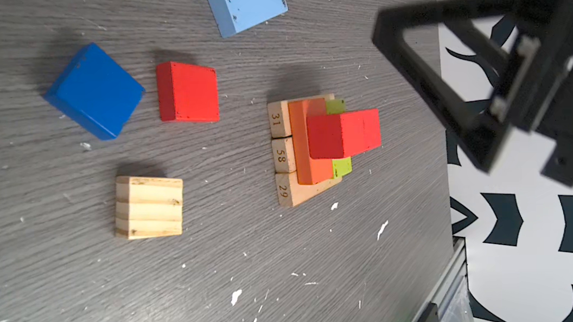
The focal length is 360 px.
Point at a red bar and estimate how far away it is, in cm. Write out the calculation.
Position in the image: (341, 132)
Endpoints: (342, 113), (346, 157)
Size in pixels = sqrt((346 - 342)^2 + (157 - 113)^2) = 44 px
Physical size ≈ 2.9 cm
Distance = focal length * physical size / size in pixels = 360 * 2.9 / 44 = 23.7 cm
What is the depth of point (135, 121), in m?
0.194
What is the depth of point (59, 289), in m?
0.165
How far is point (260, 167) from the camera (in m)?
0.269
